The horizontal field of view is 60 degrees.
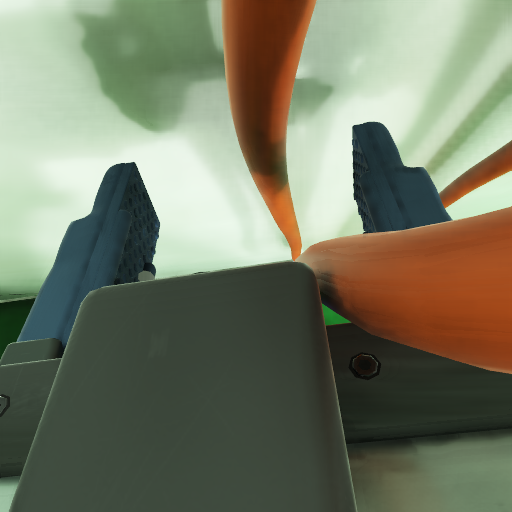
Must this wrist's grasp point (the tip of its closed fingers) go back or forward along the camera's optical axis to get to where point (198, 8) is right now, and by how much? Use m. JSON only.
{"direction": "back", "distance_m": 0.051}

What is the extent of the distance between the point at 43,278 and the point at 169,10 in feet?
2.49

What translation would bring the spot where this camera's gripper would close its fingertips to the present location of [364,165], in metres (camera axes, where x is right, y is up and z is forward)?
(0.034, -0.001, -0.026)

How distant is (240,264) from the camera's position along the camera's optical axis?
3.728 ft

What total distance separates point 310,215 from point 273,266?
0.41 m

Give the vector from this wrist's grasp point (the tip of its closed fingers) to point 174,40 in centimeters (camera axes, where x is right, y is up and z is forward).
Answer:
(-1.9, 2.9, -3.9)

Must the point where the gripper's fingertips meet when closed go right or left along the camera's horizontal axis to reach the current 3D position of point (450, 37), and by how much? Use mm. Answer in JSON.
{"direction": "right", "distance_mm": 61}

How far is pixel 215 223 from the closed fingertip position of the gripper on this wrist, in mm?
273

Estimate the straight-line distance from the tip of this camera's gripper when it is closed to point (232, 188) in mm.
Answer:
138

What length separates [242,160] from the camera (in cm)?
23.3

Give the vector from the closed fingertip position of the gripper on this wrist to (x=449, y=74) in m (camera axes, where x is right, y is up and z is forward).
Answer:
(0.073, 0.038, 0.005)

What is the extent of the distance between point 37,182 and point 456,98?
199 mm

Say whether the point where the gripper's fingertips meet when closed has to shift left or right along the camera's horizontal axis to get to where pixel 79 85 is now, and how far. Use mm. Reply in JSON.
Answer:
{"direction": "left", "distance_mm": 50}

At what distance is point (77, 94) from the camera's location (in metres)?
0.14

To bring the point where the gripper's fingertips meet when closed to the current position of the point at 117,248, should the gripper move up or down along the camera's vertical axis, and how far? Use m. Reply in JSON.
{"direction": "down", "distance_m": 0.025}

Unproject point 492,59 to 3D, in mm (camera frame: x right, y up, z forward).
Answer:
(81, 68, 153)

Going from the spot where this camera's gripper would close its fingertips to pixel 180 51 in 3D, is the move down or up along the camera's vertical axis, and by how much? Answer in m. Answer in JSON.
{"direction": "up", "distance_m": 0.029}

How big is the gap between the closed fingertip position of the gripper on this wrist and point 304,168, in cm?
11.7

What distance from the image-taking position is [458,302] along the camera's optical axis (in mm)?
29

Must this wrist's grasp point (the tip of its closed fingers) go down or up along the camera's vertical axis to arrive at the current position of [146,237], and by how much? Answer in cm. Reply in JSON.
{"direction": "down", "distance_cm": 2.1}
